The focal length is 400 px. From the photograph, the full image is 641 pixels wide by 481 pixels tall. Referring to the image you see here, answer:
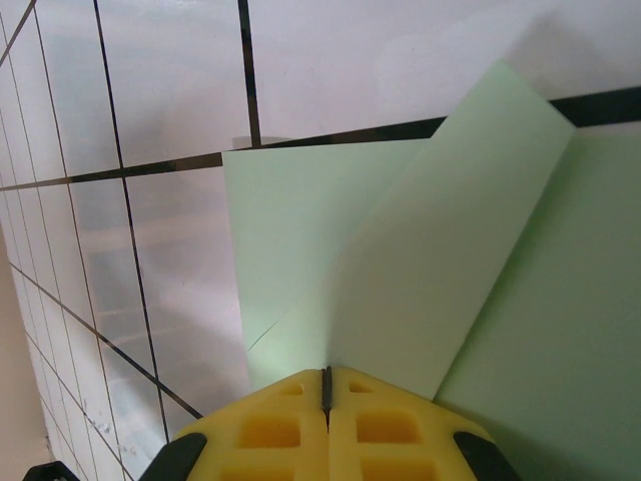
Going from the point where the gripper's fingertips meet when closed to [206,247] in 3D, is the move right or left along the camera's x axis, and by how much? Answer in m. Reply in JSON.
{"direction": "left", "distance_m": 0.039}

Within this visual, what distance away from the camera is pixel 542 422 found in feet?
0.201

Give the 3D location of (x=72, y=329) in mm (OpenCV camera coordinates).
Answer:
(-200, 68, 317)

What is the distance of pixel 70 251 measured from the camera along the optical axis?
0.269 meters

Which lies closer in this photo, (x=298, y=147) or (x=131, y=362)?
(x=298, y=147)

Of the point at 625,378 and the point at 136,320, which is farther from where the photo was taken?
the point at 136,320

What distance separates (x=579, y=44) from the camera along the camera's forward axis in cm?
4.9

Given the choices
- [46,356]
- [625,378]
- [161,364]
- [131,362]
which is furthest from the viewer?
[46,356]

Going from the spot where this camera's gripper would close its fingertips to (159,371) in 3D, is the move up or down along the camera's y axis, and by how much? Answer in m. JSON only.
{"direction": "down", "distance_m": 0.025}

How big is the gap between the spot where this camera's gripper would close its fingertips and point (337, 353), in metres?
0.010

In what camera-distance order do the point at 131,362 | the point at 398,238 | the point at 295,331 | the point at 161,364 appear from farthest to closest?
the point at 131,362, the point at 161,364, the point at 295,331, the point at 398,238

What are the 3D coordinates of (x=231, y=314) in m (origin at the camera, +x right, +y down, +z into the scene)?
(-0.028, 0.022, 0.125)

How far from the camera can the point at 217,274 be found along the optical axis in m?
0.127

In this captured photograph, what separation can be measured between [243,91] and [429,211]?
60 millimetres

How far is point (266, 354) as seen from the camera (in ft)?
0.371

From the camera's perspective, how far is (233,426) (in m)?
0.066

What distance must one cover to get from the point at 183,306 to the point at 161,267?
0.067ft

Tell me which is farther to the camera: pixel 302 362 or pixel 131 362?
pixel 131 362

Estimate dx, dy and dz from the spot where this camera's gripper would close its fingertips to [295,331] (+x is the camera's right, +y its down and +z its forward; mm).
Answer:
(-8, -12, 8)

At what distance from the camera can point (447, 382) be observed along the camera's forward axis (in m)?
0.072

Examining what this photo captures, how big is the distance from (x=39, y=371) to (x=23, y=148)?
364mm

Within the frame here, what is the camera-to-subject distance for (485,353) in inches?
2.60

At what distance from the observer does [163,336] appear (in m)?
0.172

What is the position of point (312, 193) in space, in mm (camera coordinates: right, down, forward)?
(-2, -11, 89)

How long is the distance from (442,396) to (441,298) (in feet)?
0.063

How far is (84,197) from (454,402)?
8.79 inches

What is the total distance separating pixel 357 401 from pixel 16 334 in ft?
2.261
